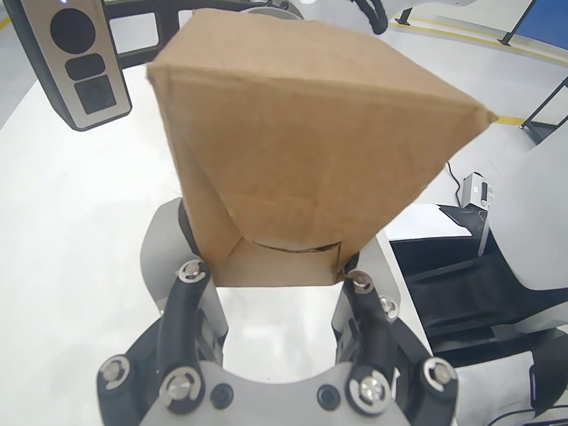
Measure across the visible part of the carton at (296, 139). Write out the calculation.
True size ≈ 8.4 cm
Opposite edges: (183, 27), (383, 226)
Size in the image = √((383 − 183)² + (226 − 27)²) = 282 px
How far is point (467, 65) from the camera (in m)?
2.276
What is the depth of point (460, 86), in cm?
202.3
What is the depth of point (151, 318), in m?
0.262
